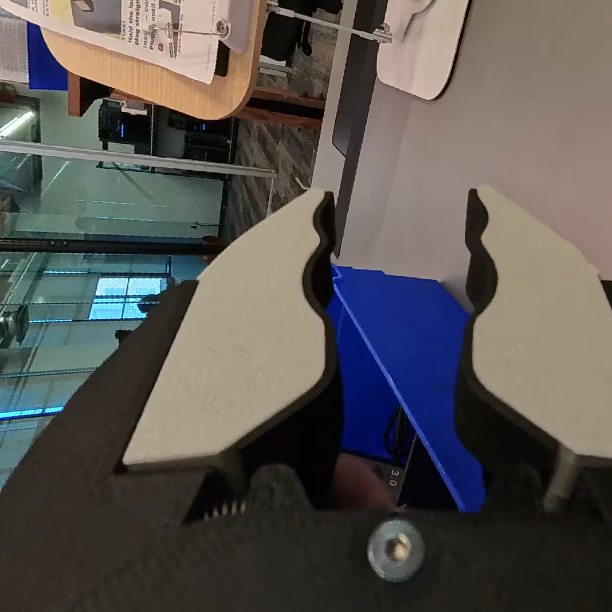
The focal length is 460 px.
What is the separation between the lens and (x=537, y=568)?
4.9 centimetres

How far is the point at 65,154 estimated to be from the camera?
3868mm

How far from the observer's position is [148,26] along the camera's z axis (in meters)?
0.381

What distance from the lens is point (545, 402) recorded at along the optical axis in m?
0.066

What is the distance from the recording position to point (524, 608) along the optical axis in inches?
1.85

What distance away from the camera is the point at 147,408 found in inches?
3.04

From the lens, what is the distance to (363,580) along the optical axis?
5.2 cm

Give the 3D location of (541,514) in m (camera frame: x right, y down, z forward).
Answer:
(0.028, 0.024, 0.054)

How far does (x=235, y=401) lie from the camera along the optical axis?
0.076 m

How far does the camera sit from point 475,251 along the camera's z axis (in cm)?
9.6
